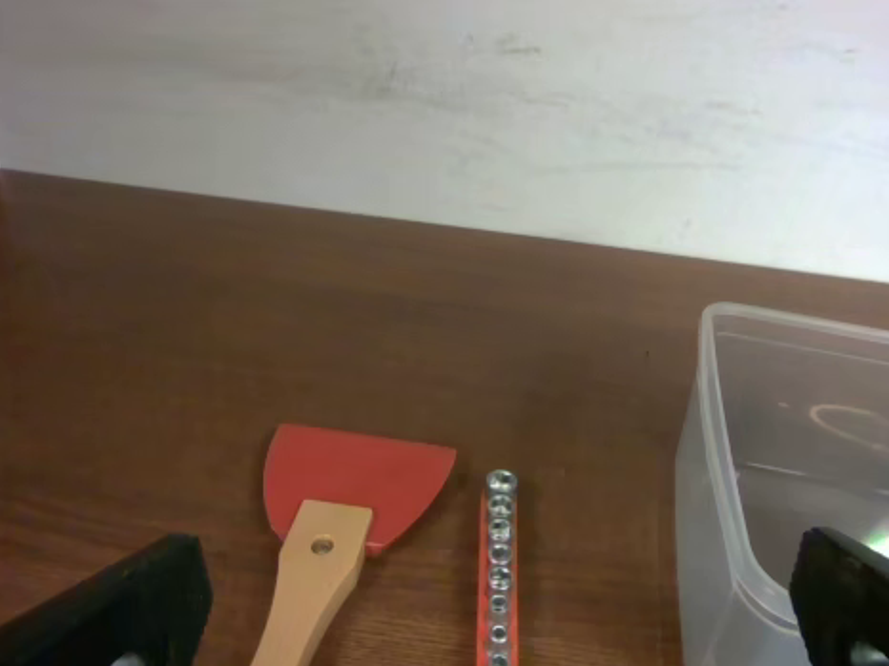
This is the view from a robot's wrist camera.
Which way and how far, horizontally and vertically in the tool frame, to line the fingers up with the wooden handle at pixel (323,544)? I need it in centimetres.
left 8.0 centimeters; down 12.9 centimeters
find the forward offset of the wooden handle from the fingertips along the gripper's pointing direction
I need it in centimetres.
13.7 centimeters
